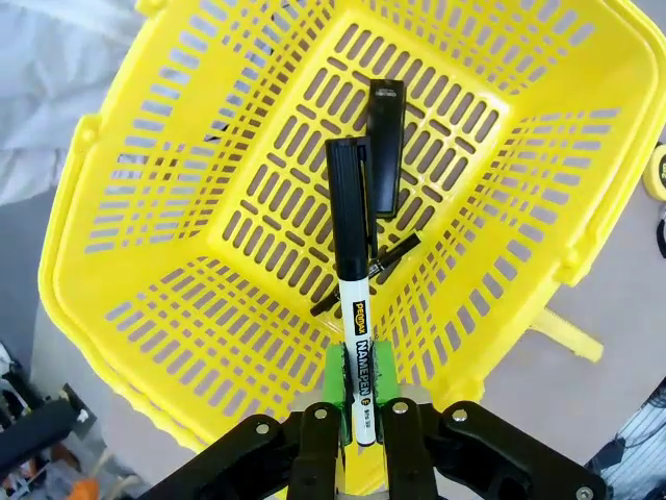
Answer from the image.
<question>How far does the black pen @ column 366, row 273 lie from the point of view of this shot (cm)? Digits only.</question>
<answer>12.7</answer>
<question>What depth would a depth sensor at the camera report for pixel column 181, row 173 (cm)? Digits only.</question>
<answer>27.3</answer>
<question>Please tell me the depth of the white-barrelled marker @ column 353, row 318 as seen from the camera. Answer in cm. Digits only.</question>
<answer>13.4</answer>
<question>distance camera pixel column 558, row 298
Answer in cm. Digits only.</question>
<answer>33.0</answer>
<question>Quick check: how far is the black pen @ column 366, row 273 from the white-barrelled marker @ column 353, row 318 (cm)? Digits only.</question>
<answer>1.9</answer>
